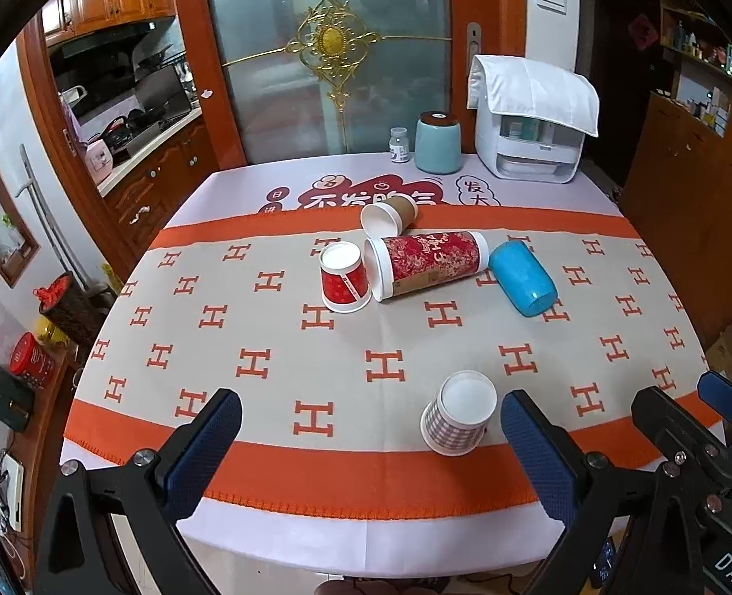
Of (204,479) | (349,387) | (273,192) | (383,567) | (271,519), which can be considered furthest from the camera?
(273,192)

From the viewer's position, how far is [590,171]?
231.1 cm

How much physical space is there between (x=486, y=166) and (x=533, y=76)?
0.28 meters

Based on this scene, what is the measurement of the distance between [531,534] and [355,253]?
394 millimetres

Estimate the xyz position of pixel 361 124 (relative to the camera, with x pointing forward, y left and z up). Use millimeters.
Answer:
(766, 12, 483)

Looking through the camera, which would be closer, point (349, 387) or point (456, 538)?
point (456, 538)

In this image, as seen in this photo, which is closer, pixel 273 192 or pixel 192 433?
pixel 192 433

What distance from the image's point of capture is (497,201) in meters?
0.59

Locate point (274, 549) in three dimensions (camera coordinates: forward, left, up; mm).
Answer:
(229, 95, -259)

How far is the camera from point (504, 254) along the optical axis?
1.325ft

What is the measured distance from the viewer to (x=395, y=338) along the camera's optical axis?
39.3cm

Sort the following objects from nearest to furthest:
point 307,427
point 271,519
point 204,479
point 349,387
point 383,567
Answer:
1. point 204,479
2. point 383,567
3. point 271,519
4. point 307,427
5. point 349,387

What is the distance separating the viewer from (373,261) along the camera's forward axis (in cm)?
40.6

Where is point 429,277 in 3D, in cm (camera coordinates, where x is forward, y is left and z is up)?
(40.2, -8.3, 2.7)

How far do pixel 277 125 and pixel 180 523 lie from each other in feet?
3.01

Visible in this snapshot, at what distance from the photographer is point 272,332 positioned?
0.41 meters

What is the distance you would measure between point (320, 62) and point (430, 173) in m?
0.41

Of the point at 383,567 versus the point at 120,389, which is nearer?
the point at 383,567

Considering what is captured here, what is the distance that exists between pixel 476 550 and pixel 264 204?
70.7cm

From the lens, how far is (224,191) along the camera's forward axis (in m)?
0.71

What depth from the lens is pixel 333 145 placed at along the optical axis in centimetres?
81.8

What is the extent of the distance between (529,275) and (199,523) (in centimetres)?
51.8

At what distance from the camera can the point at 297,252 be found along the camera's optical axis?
518mm
